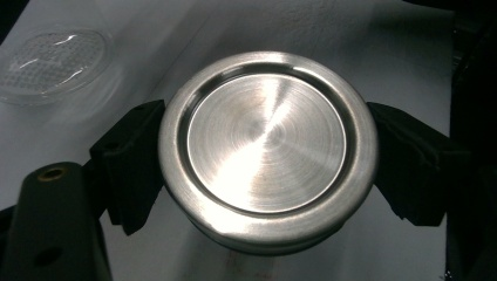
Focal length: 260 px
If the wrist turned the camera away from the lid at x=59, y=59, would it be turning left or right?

right

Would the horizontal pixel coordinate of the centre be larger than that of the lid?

yes

